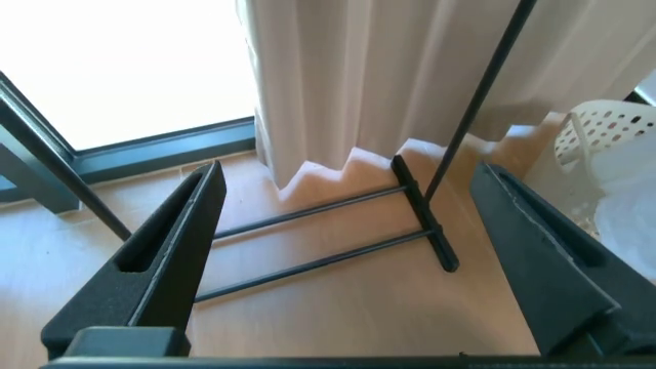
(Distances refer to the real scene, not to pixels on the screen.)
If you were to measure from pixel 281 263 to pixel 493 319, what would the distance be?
0.59m

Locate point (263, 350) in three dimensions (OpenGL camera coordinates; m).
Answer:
(-0.149, -0.410, -0.834)

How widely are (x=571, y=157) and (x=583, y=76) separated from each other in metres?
0.46

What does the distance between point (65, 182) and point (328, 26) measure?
1.854 ft

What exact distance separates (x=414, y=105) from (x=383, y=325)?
607 mm

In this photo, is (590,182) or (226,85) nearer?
(590,182)

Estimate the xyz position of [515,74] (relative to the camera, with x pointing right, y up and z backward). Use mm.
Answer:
(565, 329, -988)

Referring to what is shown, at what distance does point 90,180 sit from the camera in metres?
1.07

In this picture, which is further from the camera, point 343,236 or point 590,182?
point 343,236

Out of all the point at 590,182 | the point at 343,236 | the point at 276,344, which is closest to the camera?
the point at 590,182

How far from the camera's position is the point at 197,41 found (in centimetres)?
91.8

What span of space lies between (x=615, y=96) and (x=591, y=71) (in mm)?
291

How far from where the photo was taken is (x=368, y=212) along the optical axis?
106.3cm

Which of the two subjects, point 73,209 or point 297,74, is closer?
point 297,74

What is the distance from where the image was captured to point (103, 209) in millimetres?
616

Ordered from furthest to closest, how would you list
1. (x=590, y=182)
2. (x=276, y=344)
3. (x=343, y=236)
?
1. (x=343, y=236)
2. (x=276, y=344)
3. (x=590, y=182)

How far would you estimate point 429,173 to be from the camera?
1.15 meters

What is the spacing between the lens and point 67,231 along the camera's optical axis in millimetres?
1002

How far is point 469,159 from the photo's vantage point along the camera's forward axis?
1.19 metres

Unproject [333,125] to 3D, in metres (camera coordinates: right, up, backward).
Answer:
(0.027, 0.167, -0.940)

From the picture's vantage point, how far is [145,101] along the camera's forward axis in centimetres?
102.4

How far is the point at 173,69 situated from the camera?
0.96 meters

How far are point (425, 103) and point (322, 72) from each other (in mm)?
395
